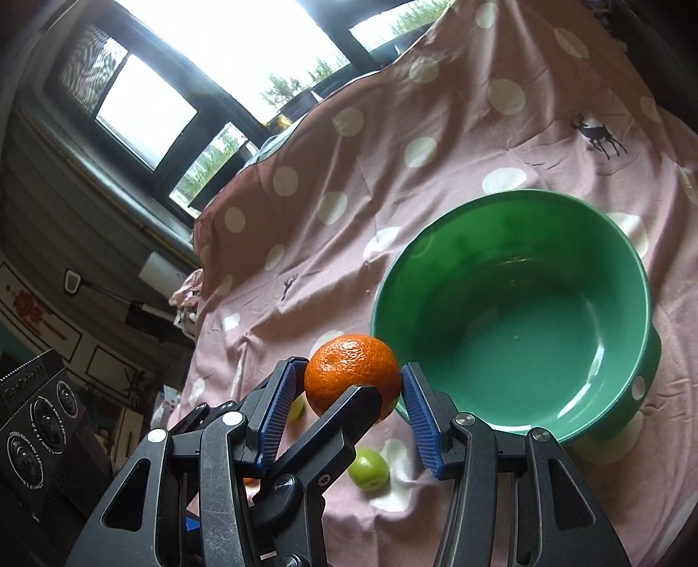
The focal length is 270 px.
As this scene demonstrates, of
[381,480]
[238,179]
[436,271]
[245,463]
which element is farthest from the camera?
[238,179]

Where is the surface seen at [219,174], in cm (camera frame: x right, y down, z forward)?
(-66.9, -64.7, 117.4)

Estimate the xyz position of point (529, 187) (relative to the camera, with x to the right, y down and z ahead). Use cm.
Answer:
(22.3, -13.8, 25.5)

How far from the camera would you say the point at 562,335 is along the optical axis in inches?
6.48

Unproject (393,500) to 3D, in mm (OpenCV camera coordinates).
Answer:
(35, 154, 162)

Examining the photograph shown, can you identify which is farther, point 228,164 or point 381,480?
point 228,164

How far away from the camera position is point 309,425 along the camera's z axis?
28.5 cm

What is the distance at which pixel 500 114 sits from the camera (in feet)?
1.01

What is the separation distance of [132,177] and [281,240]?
1212mm

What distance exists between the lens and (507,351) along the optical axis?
194 mm

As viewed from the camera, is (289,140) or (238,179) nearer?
(289,140)

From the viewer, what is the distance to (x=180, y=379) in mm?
1587

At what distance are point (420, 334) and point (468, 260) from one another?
87 millimetres

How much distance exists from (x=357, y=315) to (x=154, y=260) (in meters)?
1.17

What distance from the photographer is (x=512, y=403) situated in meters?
0.17

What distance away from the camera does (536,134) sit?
0.28 meters

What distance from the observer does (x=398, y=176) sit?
1.399 feet

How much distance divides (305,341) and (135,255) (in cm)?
133.7

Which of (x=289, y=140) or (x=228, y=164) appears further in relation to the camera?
(x=228, y=164)

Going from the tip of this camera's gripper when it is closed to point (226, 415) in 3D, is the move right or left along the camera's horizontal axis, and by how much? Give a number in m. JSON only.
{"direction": "left", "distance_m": 0.041}

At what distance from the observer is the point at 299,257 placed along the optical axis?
51.2 cm

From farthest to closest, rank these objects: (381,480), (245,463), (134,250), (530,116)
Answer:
(134,250), (530,116), (381,480), (245,463)

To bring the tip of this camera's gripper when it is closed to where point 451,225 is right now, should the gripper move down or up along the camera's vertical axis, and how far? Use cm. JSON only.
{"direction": "up", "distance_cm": 10.3}

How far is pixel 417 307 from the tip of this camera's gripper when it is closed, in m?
0.13

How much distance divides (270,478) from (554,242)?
257mm

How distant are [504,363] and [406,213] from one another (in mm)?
268

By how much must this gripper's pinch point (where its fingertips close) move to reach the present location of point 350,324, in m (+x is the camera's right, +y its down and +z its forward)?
(0.002, -0.006, 0.205)
